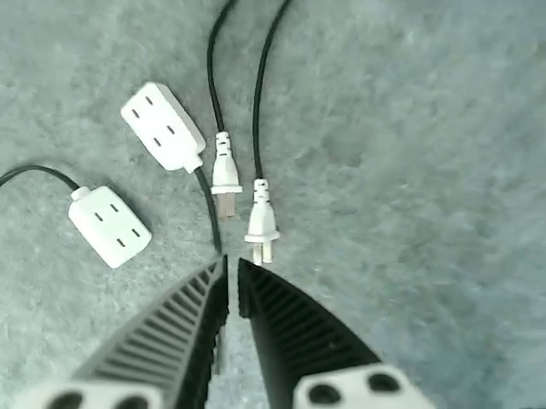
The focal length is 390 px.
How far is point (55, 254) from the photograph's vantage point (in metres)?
0.302

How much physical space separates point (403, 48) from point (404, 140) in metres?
0.051

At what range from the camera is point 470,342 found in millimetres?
246

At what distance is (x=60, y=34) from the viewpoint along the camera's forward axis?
0.855 feet

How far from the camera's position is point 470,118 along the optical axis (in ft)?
0.721

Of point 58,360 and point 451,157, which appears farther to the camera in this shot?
point 58,360

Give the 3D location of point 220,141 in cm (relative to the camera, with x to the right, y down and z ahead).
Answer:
(-2.8, -3.8, 24.9)

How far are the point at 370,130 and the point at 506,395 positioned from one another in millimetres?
192

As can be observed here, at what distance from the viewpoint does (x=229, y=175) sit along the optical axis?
0.811ft

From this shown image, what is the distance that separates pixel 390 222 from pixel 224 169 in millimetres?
109

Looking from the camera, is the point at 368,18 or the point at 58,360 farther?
the point at 58,360

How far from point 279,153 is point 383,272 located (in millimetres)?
101

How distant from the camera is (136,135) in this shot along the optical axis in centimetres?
26.5

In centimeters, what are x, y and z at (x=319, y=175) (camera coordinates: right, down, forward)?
(3.5, -1.5, 24.4)

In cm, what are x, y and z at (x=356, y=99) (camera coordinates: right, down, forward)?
(5.4, -6.0, 23.1)

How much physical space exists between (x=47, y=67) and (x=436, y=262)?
0.943ft

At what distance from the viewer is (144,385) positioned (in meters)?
0.076

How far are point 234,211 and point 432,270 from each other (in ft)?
0.429

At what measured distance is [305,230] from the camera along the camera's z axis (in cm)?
25.3

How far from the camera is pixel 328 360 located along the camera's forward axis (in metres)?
0.085
